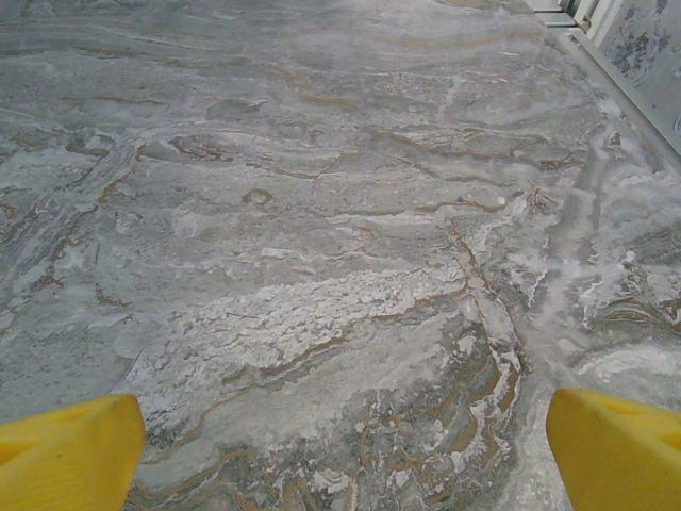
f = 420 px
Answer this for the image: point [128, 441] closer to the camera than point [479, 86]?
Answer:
yes
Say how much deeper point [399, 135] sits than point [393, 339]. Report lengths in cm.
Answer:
7.7 cm
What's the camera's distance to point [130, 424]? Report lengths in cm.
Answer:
9.0 cm
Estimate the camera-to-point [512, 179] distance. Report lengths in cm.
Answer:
22.3 cm
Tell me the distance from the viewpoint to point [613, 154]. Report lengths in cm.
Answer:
23.8 cm
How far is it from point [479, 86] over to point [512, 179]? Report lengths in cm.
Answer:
9.0 cm
